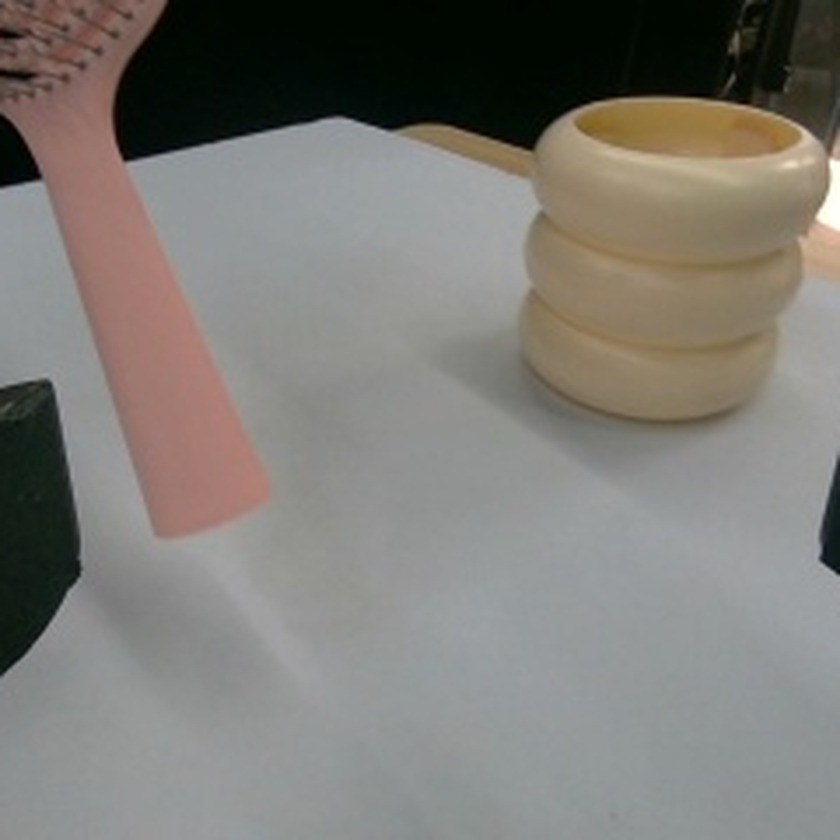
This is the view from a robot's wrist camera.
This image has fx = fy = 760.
the cream holder near [680, 183] broader than 4 cm
Answer in JSON. Answer: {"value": true}
Which sits further from the lens, the pink brush near [33, 54] or the cream holder near [680, 183]? Answer in JSON. Answer: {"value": "cream holder"}
